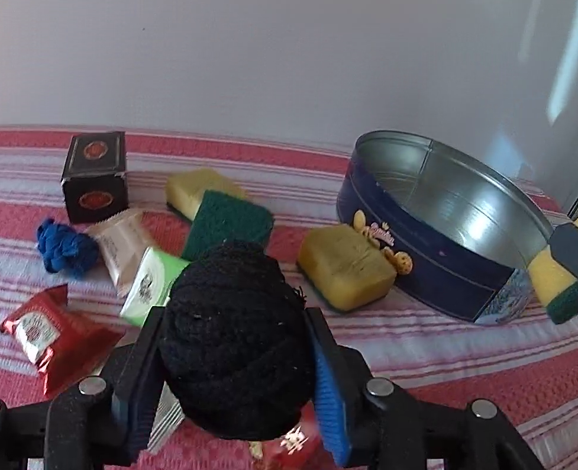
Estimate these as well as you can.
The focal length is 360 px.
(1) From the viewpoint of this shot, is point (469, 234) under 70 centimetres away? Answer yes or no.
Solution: yes
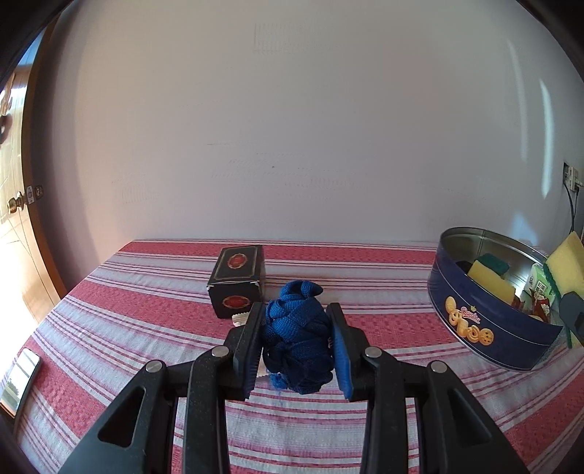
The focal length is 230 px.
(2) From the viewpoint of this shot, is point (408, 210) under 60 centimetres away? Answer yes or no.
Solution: yes
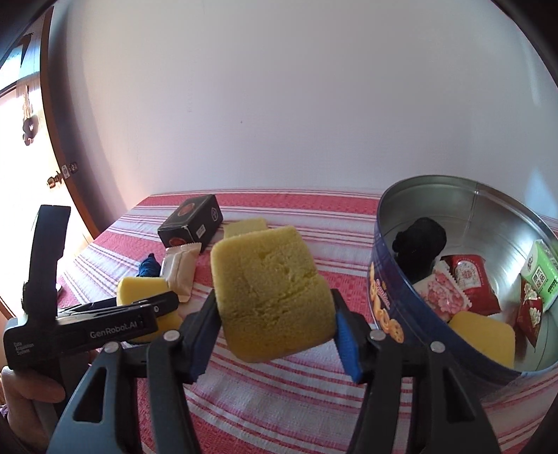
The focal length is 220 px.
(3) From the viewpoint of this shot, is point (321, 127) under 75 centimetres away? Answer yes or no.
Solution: yes
